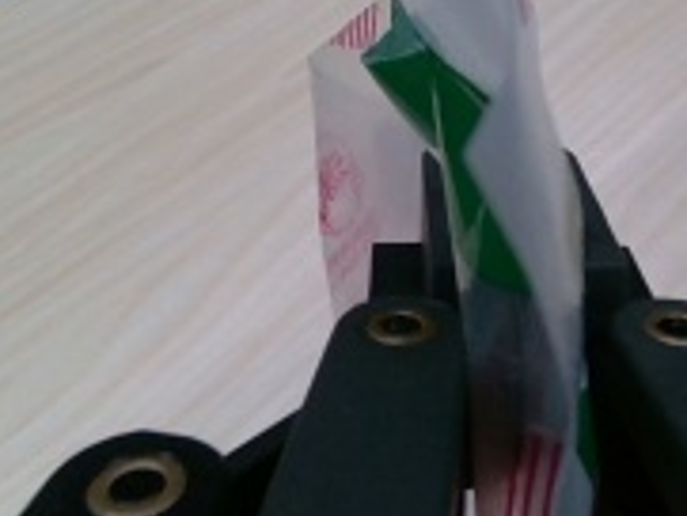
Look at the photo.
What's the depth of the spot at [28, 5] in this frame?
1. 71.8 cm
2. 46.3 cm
2

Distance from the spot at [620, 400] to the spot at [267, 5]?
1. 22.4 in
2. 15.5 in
2

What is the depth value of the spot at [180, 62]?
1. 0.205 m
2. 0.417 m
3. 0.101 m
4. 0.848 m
2

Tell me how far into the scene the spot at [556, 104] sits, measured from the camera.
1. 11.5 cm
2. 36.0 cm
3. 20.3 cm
2

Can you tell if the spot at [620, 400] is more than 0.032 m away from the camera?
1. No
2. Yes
2

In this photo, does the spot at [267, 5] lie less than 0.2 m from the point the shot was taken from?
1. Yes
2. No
2

